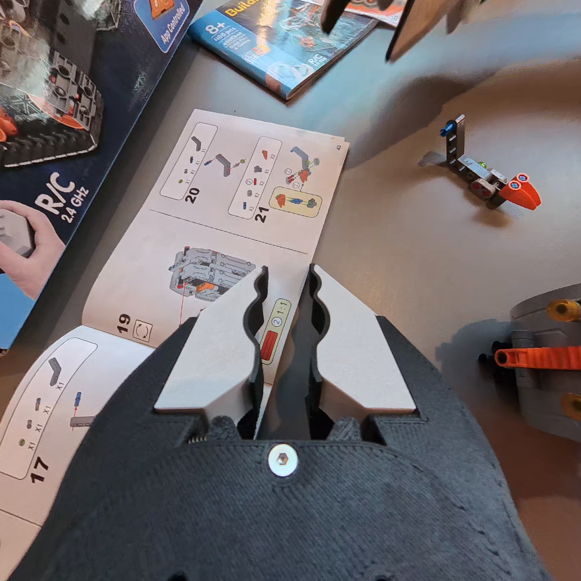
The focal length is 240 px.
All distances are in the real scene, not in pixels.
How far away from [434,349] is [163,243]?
18.2 cm

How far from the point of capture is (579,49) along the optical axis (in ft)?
0.674

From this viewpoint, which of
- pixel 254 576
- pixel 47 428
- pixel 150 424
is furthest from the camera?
pixel 47 428

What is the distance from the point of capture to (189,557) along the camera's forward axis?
39 millimetres

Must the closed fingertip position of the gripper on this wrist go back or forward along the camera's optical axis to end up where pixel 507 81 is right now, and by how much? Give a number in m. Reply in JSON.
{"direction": "forward", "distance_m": 0.045}

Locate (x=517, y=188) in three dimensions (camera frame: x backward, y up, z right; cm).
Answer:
(-15.3, 6.4, 14.2)

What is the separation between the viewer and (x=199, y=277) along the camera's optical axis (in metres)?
0.152

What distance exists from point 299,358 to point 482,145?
0.206 meters

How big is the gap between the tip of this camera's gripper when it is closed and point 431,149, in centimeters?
14.3

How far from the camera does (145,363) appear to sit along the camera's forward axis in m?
0.076

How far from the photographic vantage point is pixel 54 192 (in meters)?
0.135

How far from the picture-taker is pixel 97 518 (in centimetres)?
4.3

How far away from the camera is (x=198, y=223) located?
167mm

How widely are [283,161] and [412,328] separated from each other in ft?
0.484

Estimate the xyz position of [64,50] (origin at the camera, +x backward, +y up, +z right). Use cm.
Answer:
(-13.2, 13.0, -12.2)

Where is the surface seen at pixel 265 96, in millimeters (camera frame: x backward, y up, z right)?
(-202, 161, -21)

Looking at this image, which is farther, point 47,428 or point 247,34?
point 247,34

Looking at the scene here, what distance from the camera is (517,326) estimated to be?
12.4cm

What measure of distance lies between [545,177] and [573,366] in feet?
0.525

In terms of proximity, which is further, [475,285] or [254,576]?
[475,285]

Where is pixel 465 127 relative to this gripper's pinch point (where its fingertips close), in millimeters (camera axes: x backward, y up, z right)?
(-34, 111, 135)

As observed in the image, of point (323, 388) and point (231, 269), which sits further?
point (231, 269)

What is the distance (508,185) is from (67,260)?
29.2 centimetres

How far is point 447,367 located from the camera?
5.51 inches

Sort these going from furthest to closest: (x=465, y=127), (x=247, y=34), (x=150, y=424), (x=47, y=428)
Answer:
(x=247, y=34), (x=465, y=127), (x=47, y=428), (x=150, y=424)

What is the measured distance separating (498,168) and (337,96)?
0.441 ft

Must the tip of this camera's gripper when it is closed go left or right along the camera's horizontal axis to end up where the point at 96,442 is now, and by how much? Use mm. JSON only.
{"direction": "left", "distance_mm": 45}
